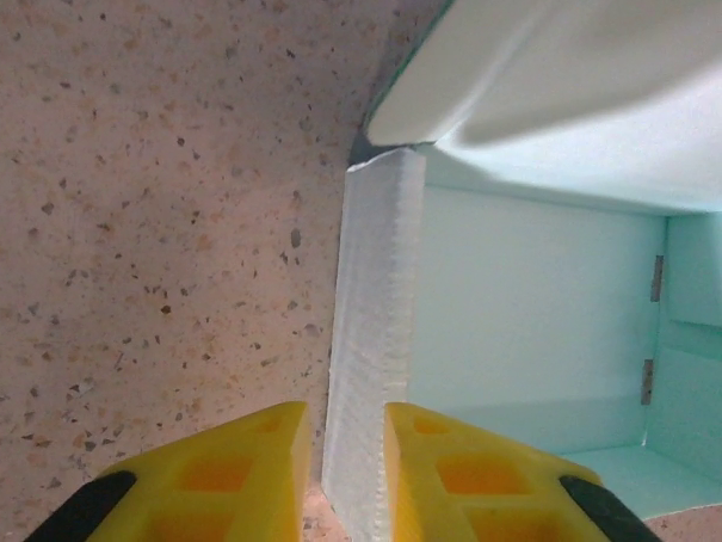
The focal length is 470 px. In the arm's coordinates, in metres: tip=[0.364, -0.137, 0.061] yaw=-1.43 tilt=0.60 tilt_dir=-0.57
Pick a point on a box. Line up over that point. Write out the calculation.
Box: at (529, 272)
Spot straight below the gripper: (279, 363)
Offset right in the image ≈ 0.095 m
Offset up in the image ≈ 0.025 m
Image right, in the arm's axes = (cos(yaw), sin(yaw)) = (cos(-1.43), sin(-1.43)) = (0.140, -0.990)
Image up, in the arm's axes = (-sin(yaw), cos(yaw)) = (0.990, 0.140)
Move = offset right * image right + offset up * image up = 0.095 * (0.140, -0.990) + 0.025 * (0.990, 0.140) = (0.038, -0.091) m
Goal = tip + move = (0.364, -0.137) + (0.038, -0.091) = (0.402, -0.228) m
Distance to move = sqrt(0.038^2 + (-0.091)^2) = 0.099 m
Lined up already (within 0.02 m)? 0.099 >= 0.02, so no
